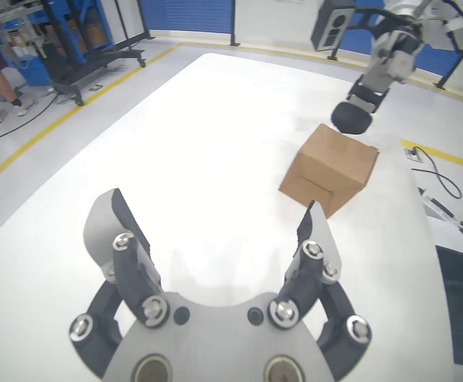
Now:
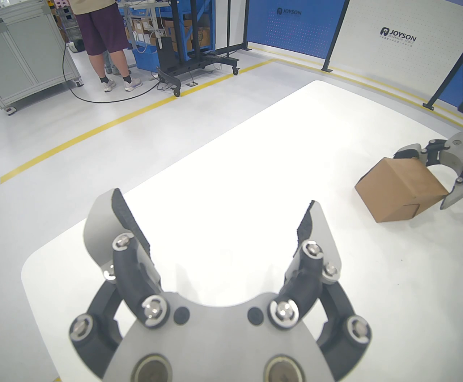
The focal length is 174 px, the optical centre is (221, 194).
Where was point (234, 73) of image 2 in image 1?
[141, 65]
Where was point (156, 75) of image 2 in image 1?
[51, 88]
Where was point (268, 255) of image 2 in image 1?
hidden
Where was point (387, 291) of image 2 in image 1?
hidden
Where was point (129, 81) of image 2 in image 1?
[20, 104]
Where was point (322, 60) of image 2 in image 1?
[229, 35]
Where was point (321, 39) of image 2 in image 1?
[220, 14]
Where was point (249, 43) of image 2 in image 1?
[151, 31]
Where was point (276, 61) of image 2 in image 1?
[184, 44]
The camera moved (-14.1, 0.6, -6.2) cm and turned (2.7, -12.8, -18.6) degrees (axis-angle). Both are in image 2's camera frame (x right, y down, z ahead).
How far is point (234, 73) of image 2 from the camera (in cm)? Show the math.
Same point in image 1: (141, 65)
Lens distortion: too large to triangulate
Estimated depth ≈ 228.1 cm
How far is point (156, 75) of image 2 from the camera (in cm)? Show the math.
Same point in image 1: (51, 88)
Lens distortion: too large to triangulate
Estimated depth ≈ 228.2 cm
